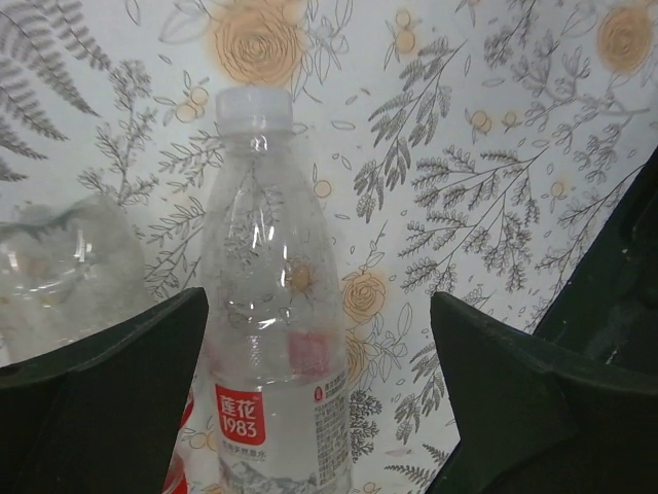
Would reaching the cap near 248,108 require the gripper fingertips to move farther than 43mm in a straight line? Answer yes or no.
yes

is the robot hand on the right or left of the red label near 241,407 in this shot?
right

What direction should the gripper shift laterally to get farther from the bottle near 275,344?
right

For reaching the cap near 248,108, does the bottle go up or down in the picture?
up

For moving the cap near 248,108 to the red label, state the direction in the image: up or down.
down

